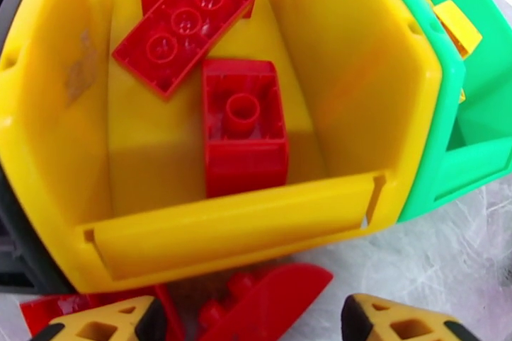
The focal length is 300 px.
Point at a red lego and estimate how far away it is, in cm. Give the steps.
Location: (246, 150)
Opposite edges: (204, 128), (285, 125)
Size in the image = sqrt((285 - 204)^2 + (128 - 125)^2) = 81 px
Real size: about 3.1 cm
Distance from the camera = focal length * real size / size in the image = 300 * 3.1 / 81 = 11.5 cm
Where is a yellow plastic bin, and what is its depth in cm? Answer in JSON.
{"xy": [100, 159], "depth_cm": 10.6}
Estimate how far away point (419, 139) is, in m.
0.08
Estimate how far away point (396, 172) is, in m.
0.09
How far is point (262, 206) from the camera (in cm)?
8.4
